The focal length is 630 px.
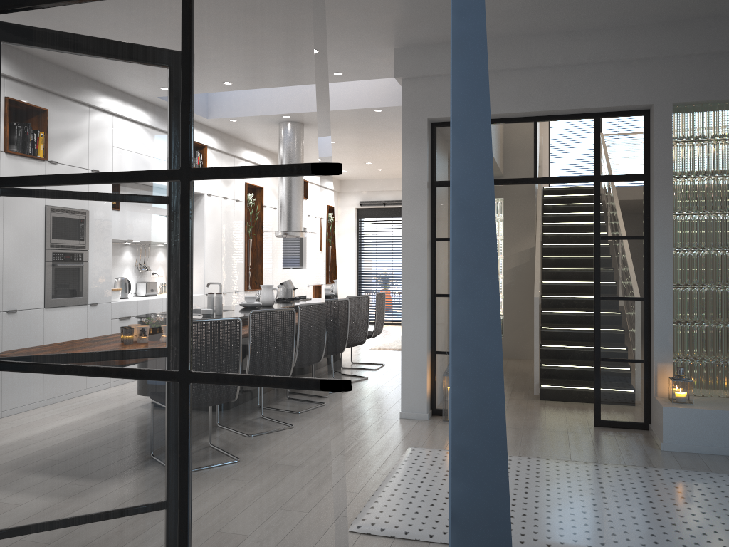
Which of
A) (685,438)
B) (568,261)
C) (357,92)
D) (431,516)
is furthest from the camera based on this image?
(568,261)

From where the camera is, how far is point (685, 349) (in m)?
5.15

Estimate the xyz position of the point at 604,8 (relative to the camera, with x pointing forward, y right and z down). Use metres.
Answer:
(4.81, 1.83, -1.90)

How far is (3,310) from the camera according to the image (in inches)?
69.4

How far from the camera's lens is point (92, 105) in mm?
1689

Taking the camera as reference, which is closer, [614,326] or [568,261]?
[614,326]

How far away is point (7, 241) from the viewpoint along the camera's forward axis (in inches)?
69.4

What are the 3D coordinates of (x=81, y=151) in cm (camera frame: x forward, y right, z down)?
(170, -76, -28)

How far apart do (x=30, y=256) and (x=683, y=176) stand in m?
4.96

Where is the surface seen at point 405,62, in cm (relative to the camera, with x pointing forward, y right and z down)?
(568, 37, -175)

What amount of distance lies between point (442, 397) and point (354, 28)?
3327mm

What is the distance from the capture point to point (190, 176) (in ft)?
5.24

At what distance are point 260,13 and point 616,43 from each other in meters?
4.46

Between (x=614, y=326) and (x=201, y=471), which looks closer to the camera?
(x=201, y=471)

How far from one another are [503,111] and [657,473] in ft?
10.1

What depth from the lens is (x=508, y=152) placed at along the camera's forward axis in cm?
566

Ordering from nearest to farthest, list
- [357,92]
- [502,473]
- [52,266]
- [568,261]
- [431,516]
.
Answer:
[502,473], [52,266], [431,516], [357,92], [568,261]

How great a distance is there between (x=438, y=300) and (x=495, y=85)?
6.48 feet

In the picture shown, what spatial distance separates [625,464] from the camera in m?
4.40

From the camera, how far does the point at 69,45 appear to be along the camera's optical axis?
1.71m

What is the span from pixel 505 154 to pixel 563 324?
9.11 feet

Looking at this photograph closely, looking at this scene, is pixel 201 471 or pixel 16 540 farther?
pixel 16 540

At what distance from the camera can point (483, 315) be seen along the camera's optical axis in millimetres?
1508
